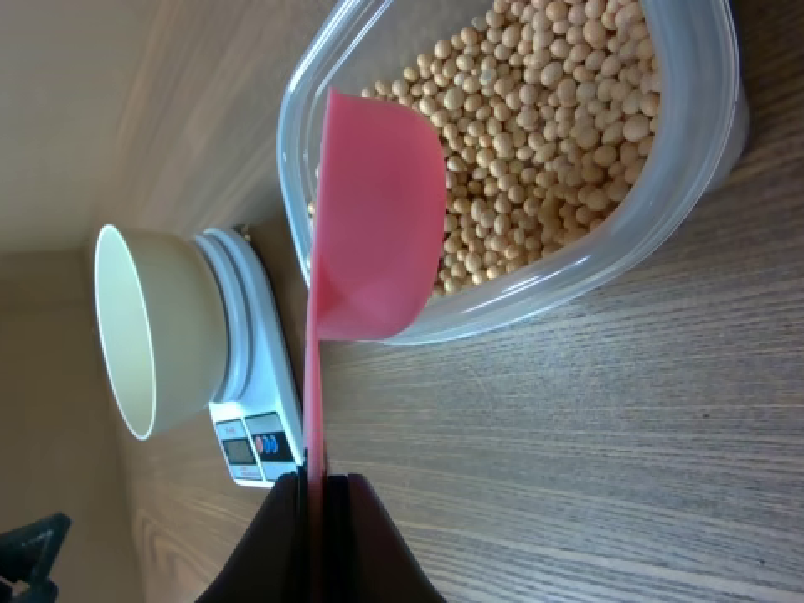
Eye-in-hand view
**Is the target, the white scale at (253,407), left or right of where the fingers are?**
Looks like left.

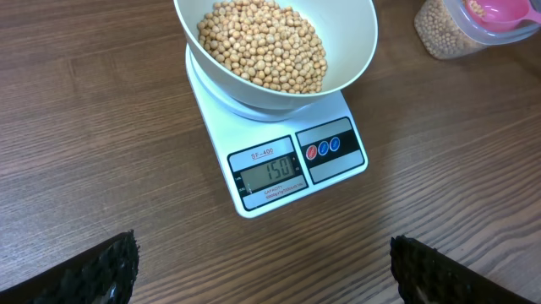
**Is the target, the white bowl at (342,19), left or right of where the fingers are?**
Looks like right.

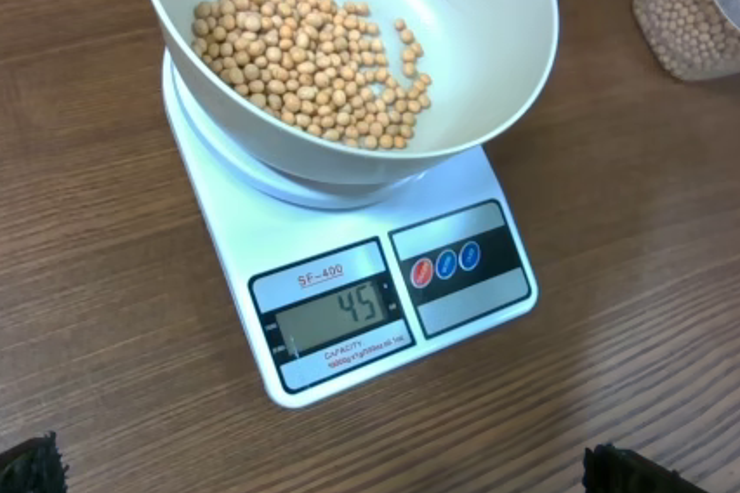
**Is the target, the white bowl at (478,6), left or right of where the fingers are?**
Looks like right.

